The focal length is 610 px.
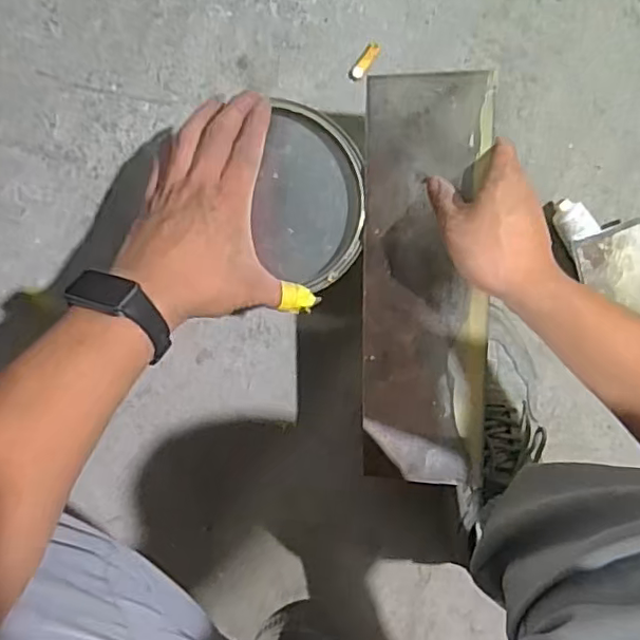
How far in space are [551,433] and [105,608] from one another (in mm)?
421

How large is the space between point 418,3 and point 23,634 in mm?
553

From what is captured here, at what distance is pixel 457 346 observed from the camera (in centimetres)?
46.1

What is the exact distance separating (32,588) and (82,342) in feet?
0.436

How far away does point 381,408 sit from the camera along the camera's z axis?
0.485 m

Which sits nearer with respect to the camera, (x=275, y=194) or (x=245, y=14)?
(x=275, y=194)

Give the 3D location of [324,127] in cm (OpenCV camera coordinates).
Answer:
(0.7, -14.7, 47.2)

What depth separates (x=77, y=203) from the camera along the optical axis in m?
0.584

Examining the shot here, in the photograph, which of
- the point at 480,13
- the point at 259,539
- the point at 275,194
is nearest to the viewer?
the point at 275,194

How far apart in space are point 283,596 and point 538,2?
24.36 inches

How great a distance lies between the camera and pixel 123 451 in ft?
1.975

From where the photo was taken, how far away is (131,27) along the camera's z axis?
0.573m

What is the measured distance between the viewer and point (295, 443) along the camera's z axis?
1.951ft

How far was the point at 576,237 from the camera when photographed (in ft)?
1.772

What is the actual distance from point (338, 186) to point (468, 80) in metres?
0.126

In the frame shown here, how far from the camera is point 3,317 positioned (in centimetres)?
60.7

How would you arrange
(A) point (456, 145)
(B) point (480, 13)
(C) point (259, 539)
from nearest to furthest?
(A) point (456, 145)
(B) point (480, 13)
(C) point (259, 539)

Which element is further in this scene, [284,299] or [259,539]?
[259,539]

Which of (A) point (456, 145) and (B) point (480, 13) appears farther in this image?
(B) point (480, 13)

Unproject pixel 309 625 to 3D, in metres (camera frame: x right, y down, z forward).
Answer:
(-0.007, 0.306, 0.603)

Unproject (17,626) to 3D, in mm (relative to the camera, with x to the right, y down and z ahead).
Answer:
(-153, 159, 335)

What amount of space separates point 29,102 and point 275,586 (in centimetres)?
50.1

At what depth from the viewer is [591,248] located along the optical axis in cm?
54.0
